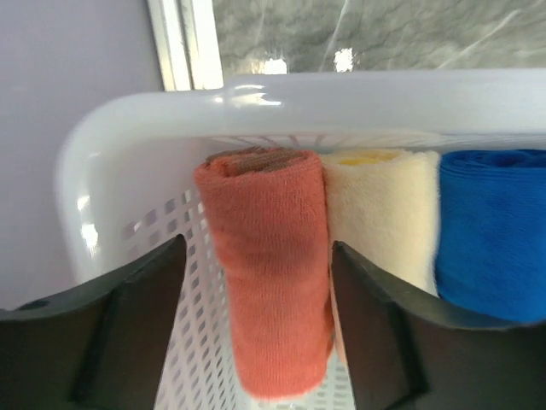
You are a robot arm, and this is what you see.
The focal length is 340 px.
dist the white plastic lattice basket near x=341, y=94 to the rolled blue towel near x=490, y=231: 10.5 centimetres
closer to viewer the rolled blue towel near x=490, y=231 vs the white plastic lattice basket near x=341, y=94: the white plastic lattice basket
estimated depth of the rolled beige towel near x=380, y=213: 15.1 centimetres
camera range to the spot at x=386, y=231: 15.2 centimetres
